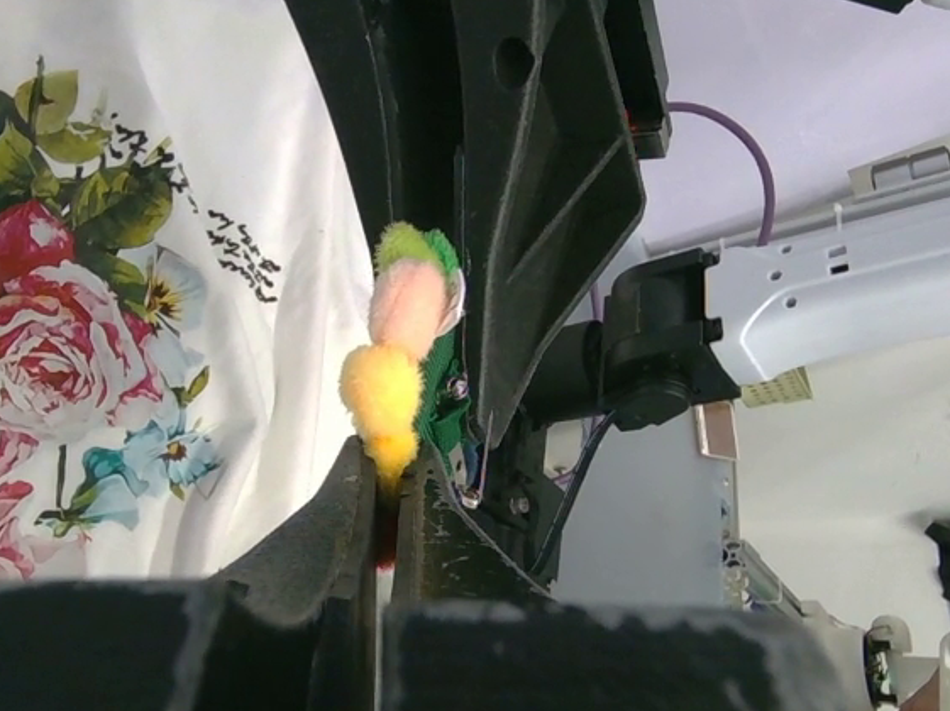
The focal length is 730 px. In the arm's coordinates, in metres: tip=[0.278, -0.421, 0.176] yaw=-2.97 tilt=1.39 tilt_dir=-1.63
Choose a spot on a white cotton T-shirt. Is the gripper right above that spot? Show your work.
White cotton T-shirt: at (44, 266)
Going straight down, the gripper lands at: (44, 532)
Error right in the image ≈ -0.022 m
Error up in the image ≈ 0.089 m
Image right, in the arm's axes = (cos(yaw), sin(yaw)) = (cos(-2.97), sin(-2.97)) = (-0.985, -0.171)
Image up, in the arm's axes = (-sin(yaw), cos(yaw)) = (0.171, -0.985)
Move = error right × image right + error up × image up = -0.022 × (-0.985, -0.171) + 0.089 × (0.171, -0.985) = (0.037, -0.084) m
New position = tip + move = (0.278, -0.421) + (0.037, -0.084) = (0.315, -0.505) m
Distance to move = √(0.037² + (-0.084)²) = 0.092 m
Lined up (within 0.02 m)? 0.092 ≥ 0.02, so no
